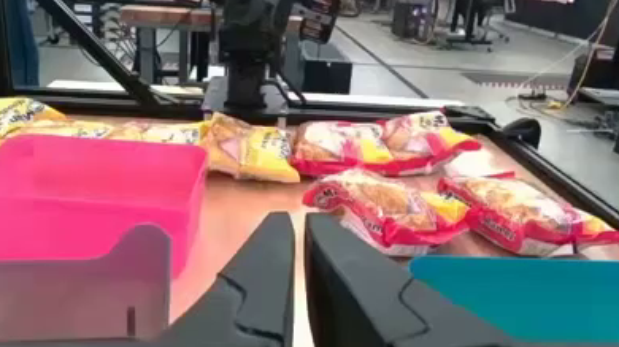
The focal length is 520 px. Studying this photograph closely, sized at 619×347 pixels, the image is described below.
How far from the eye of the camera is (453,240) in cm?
49.7

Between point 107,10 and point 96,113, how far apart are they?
1487 millimetres

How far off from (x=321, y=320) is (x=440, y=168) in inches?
22.91

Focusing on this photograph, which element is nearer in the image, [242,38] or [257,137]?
[257,137]

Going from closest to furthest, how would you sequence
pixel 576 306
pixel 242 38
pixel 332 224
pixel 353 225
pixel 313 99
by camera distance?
pixel 332 224 → pixel 576 306 → pixel 353 225 → pixel 242 38 → pixel 313 99

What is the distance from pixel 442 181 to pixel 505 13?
19.941ft

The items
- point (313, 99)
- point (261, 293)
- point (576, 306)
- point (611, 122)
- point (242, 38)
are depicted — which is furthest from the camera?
point (611, 122)

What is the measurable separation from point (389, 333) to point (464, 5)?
5970 millimetres

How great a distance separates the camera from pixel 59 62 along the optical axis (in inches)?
126.54

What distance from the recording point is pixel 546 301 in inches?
14.12

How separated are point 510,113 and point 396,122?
3.54m

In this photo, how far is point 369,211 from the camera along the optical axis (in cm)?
44.5

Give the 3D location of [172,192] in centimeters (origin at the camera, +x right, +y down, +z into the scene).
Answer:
(-13.3, 1.8, 48.9)

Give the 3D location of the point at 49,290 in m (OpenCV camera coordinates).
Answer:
(-0.160, 0.073, 0.306)

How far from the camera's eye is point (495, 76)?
4716mm

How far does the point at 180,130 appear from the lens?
60.1 cm

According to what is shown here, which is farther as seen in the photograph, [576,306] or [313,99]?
[313,99]

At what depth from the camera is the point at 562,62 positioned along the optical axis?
5.19m

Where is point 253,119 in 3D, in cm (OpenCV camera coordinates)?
(-8.2, -7.8, 73.2)

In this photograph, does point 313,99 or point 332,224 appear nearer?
point 332,224

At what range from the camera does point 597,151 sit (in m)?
3.49

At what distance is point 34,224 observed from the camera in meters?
0.36

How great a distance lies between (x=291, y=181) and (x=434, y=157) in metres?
0.18
